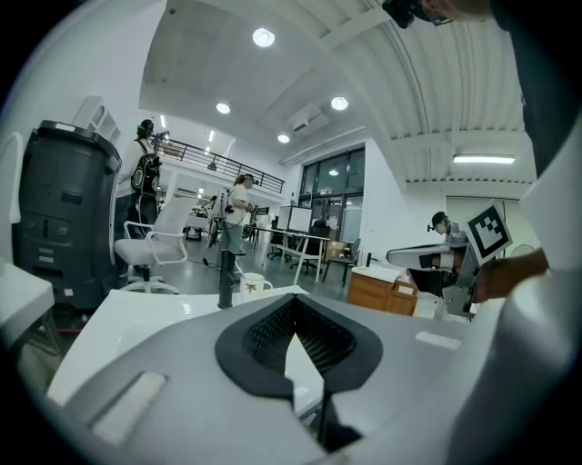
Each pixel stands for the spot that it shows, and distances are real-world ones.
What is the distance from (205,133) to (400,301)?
25.793 feet

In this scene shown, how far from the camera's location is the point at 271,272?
2.256m

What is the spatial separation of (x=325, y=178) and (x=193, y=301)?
6082mm

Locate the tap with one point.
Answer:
[225,281]

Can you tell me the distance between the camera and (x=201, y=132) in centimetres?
456.2

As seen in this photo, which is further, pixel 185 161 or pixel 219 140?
pixel 219 140

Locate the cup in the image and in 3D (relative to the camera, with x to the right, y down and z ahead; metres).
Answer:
(253,285), at (-0.115, 0.162, 0.381)

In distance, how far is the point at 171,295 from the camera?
0.304m

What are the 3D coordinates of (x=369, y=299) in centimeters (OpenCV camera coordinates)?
(70.6, 62.4, 107.8)

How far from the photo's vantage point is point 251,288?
1.240 feet

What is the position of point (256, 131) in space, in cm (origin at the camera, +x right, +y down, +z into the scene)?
(-159.2, -452.0, 528.9)

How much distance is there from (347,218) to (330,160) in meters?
2.795

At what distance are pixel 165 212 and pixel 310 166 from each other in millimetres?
6375

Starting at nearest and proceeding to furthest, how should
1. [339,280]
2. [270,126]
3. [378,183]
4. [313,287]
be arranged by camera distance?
[313,287] < [339,280] < [378,183] < [270,126]

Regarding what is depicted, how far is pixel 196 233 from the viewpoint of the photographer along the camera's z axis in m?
3.981

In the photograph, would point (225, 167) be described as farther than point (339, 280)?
Yes

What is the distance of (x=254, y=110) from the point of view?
4.157m

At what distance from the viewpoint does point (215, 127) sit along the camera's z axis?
4.379 m

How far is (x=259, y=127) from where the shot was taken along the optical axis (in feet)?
16.808
